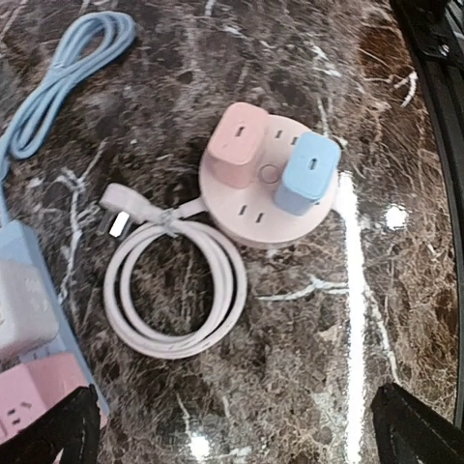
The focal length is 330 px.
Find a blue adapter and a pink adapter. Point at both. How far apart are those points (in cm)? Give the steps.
Blue adapter: pixel (308, 173), depth ~ 19.0 cm
Pink adapter: pixel (239, 144), depth ~ 19.4 cm
Gap in the image plane ~ 4.5 cm
Depth gap = 19.4 - 19.0 = 0.4 cm
Distance = sqrt(gap in the image plane**2 + depth gap**2) = sqrt(4.5**2 + 0.4**2) = 4.5 cm
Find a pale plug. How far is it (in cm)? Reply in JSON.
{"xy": [120, 207], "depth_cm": 22.2}
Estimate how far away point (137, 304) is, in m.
0.24
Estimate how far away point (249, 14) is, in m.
0.30
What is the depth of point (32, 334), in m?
0.17
